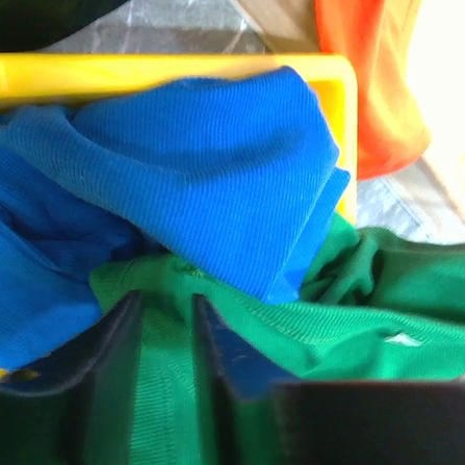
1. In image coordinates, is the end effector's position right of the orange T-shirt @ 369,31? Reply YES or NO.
NO
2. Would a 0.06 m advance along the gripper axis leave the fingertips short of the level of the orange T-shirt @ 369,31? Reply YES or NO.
YES
